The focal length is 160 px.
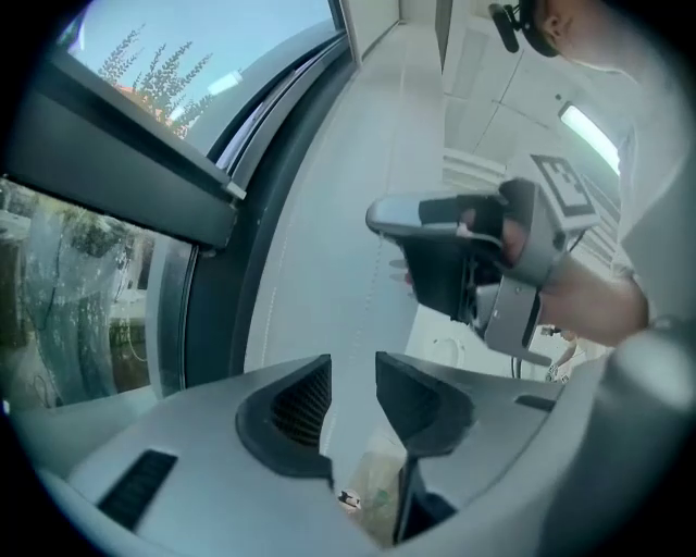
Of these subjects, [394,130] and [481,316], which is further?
[394,130]

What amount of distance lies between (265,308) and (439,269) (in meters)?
0.237

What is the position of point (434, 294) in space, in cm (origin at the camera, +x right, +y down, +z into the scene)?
(7.6, 1.6, 13.8)

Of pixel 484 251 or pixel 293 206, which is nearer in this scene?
pixel 484 251

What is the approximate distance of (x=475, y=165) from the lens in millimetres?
1266

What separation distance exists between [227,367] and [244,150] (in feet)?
1.063

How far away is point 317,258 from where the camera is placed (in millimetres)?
229

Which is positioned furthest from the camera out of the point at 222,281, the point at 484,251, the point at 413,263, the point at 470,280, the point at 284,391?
the point at 222,281

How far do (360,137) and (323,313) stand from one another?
294 millimetres

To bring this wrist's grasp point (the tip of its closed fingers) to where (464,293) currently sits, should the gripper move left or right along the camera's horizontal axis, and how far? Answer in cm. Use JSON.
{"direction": "right", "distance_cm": 8.7}

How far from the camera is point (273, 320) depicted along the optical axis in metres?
0.233

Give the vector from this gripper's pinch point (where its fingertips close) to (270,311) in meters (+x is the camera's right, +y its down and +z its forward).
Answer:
(-0.130, 0.001, 0.124)

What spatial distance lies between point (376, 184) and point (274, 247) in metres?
0.180

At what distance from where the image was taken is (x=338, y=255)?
225 mm

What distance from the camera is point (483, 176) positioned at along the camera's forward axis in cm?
131.3

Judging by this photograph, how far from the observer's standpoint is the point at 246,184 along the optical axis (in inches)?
7.64

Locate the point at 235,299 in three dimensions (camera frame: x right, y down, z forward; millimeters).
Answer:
(-163, 33, 205)

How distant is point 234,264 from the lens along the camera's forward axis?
0.208 metres

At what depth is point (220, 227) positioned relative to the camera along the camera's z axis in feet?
0.631

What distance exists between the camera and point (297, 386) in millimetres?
70

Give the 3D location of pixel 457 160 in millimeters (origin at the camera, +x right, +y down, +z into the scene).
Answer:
(1130, -1220, 1328)

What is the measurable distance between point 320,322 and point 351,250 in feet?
0.361

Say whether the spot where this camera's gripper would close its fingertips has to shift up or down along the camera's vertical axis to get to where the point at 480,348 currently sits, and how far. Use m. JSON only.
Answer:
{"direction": "down", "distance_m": 0.712}

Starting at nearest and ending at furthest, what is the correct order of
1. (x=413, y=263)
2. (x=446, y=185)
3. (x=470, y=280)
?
1. (x=470, y=280)
2. (x=413, y=263)
3. (x=446, y=185)

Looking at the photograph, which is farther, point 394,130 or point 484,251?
point 394,130

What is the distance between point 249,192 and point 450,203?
26.5 centimetres

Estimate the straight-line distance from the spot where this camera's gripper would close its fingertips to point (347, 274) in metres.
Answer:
0.126
